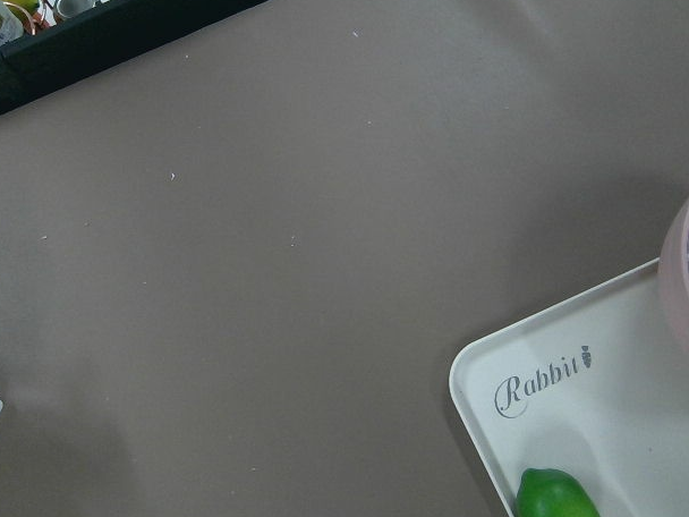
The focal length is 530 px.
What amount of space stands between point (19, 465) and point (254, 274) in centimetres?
22.7

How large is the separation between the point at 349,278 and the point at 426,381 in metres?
0.102

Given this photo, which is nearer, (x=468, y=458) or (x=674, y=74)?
(x=468, y=458)

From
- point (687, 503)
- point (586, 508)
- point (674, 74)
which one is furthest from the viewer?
point (674, 74)

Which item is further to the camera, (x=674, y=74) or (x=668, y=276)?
(x=674, y=74)

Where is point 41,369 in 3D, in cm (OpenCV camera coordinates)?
(-24.1, 8.8, 41.8)

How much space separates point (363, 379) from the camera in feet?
1.340

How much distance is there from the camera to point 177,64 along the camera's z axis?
0.495 m

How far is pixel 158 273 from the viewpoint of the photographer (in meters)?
0.438

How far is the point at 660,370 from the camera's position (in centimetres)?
40.3

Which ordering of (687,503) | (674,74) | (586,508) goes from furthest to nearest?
1. (674,74)
2. (687,503)
3. (586,508)

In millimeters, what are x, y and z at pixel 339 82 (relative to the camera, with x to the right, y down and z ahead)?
(-5, -162, 485)

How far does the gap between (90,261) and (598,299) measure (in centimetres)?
41.7

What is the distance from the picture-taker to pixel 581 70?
0.481 meters

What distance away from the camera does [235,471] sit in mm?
392

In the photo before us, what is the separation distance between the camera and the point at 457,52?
490 mm

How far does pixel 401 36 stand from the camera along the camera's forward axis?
497 mm

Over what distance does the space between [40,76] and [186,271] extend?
22.9 cm

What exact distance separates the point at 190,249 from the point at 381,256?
16.0cm

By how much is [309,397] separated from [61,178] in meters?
0.291

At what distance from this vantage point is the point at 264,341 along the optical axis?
0.419 meters

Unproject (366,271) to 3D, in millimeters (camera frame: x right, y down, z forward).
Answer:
(18, 11, 433)
